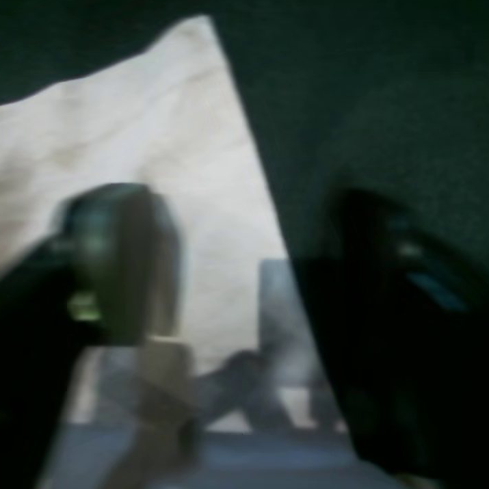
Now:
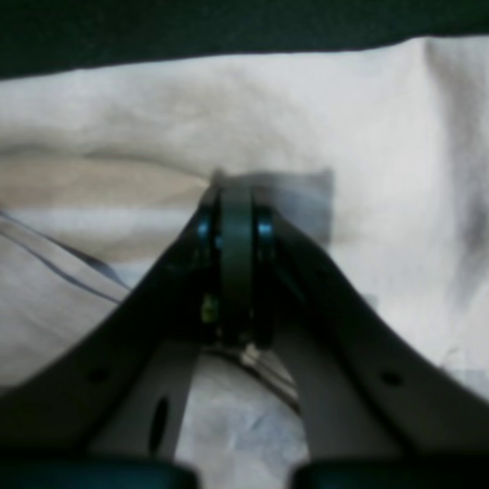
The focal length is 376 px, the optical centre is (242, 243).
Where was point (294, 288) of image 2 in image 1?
on the gripper
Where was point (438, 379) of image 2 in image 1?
on the gripper
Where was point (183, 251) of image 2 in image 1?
on the gripper
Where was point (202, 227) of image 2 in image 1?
on the gripper
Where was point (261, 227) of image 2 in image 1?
on the gripper
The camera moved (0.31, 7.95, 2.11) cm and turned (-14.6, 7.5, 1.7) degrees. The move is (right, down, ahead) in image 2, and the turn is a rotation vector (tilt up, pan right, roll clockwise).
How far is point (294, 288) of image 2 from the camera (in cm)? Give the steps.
Same point in image 1: it moves with the camera, so can't triangulate
Estimated depth ≈ 8.1 cm
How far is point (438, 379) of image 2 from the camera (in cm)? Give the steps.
Same point in image 1: it moves with the camera, so can't triangulate
Estimated depth ≈ 5.8 cm
